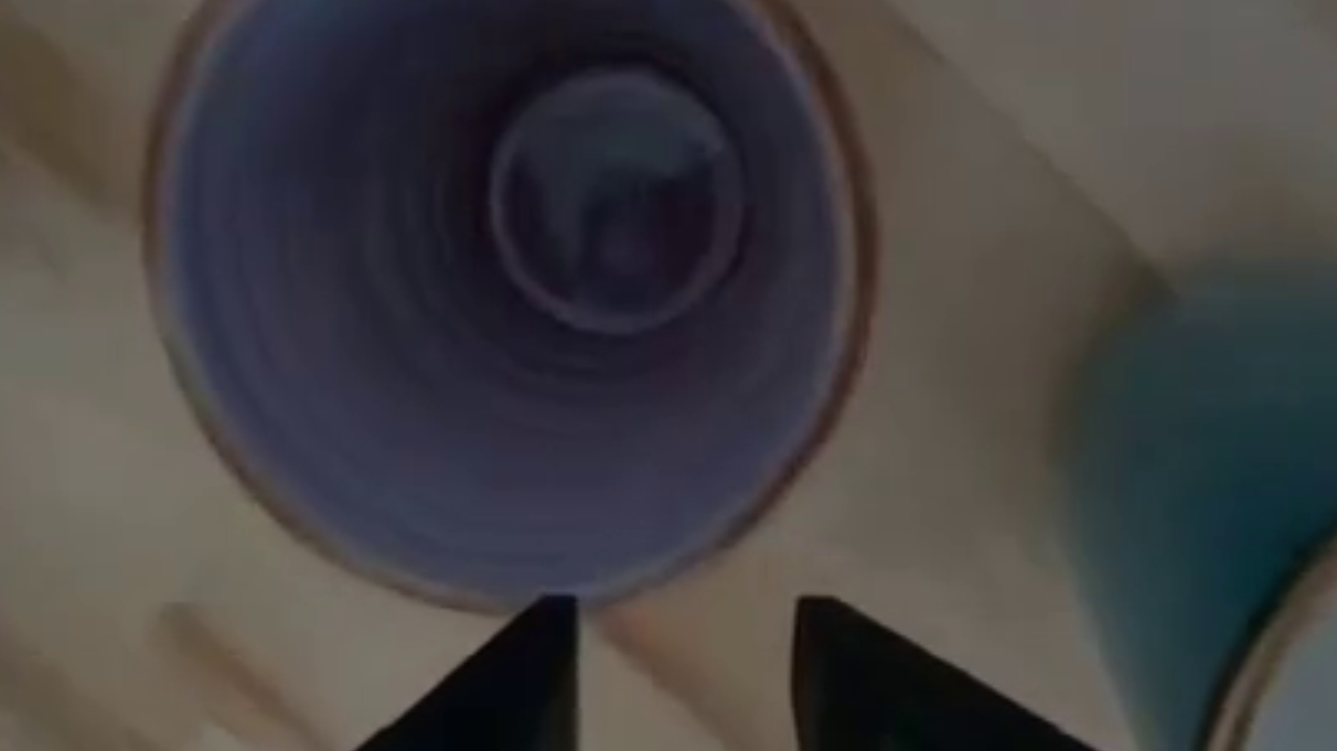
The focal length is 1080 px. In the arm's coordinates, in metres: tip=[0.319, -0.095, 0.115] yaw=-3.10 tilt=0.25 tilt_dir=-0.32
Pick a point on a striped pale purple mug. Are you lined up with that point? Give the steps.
Striped pale purple mug: pixel (507, 213)
Where the gripper would land: (793, 410)
Offset right in the image ≈ -0.056 m
Offset up in the image ≈ 0.040 m
Image right, in the arm's axes = (cos(yaw), sin(yaw)) = (cos(-3.10), sin(-3.10)) = (-0.999, -0.042)
Image up, in the arm's axes = (-sin(yaw), cos(yaw)) = (0.042, -0.999)
Move = offset right · image right + offset up · image up = -0.056 · (-0.999, -0.042) + 0.040 · (0.042, -0.999) = (0.058, -0.038) m
Target = tip + move = (0.319, -0.095) + (0.058, -0.038) = (0.377, -0.133) m
Length of the move = √(0.058² + (-0.038)²) = 0.069 m
Lined up (within 0.02 m)? 0.069 ≥ 0.02, so no
